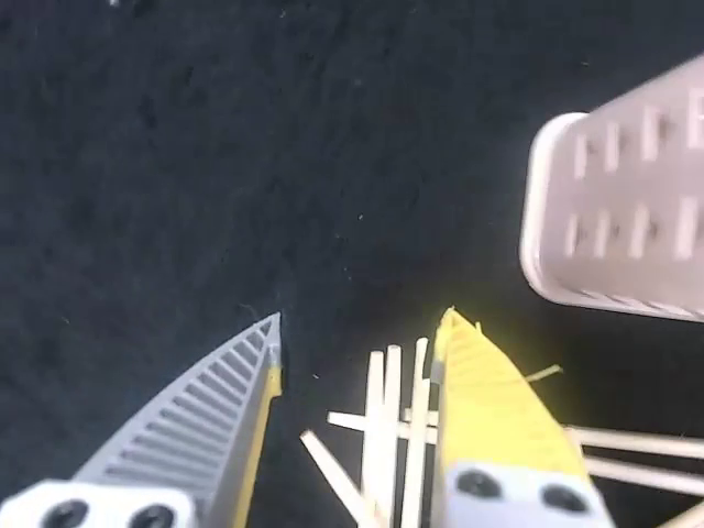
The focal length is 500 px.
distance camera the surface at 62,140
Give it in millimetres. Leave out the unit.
167
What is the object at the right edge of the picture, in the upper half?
It is a pale plastic basket with slots in it.
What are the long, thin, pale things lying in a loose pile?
They are thin sticks that look like wooden chopsticks.
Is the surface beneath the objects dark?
Yes, it's dark.
